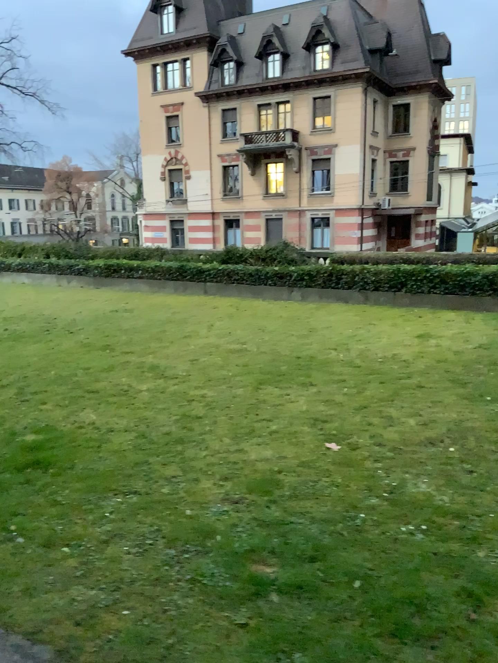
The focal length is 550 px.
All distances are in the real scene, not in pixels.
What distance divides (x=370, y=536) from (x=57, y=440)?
2.30 meters

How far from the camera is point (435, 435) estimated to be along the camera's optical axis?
3820 mm

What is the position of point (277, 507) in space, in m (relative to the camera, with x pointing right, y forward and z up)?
(0.16, 2.94, -0.98)

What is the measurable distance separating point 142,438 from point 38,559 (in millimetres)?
1435

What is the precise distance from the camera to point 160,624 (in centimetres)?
211

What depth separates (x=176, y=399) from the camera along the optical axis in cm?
470

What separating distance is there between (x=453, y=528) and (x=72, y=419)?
112 inches

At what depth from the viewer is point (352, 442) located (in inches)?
147

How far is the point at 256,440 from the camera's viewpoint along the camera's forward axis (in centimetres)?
385

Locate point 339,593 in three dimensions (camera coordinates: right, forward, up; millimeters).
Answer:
(375, 2252, -1098)

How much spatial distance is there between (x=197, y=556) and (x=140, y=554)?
0.27m

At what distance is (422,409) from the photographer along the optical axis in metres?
4.33

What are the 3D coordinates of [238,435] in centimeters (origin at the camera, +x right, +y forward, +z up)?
(-7, 395, -79)

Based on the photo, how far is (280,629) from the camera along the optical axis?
2.07 m

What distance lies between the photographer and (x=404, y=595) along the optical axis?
222 cm

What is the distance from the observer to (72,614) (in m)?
2.17
